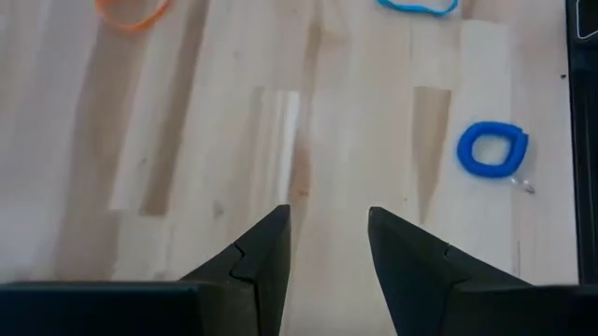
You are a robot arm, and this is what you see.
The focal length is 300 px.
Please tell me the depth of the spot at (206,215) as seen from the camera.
228 mm
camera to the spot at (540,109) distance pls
251 mm
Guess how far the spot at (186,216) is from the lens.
227 mm
